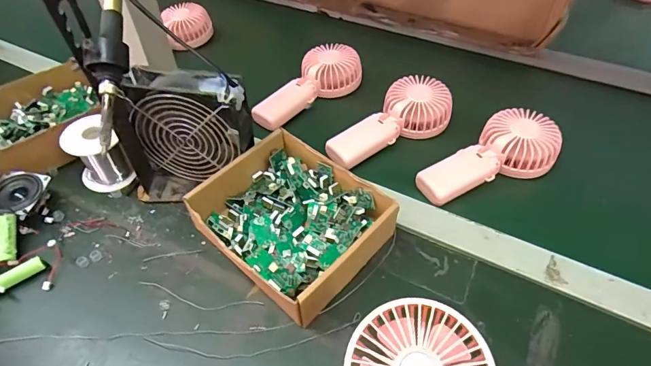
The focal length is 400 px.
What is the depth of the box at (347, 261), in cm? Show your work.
Endpoints: (234, 160), (356, 275)
Actual size ≈ 17.1 cm
Size in pixels = √((356 - 234)² + (275 - 160)²) = 168 px
Distance from the camera = focal length · actual size / size in pixels = 400 · 17.1 / 168 = 40.7 cm
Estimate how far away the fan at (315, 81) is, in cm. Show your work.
Endpoints: (251, 109), (360, 57)
Actual size ≈ 17.3 cm
Size in pixels = √((360 - 251)² + (109 - 57)²) = 121 px
Distance from the camera = focal length · actual size / size in pixels = 400 · 17.3 / 121 = 57.2 cm
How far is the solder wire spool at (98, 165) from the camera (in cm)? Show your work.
Endpoints: (75, 120), (119, 190)
Actual size ≈ 9.6 cm
Size in pixels = √((119 - 75)² + (190 - 120)²) = 83 px
Distance from the camera = focal length · actual size / size in pixels = 400 · 9.6 / 83 = 46.3 cm
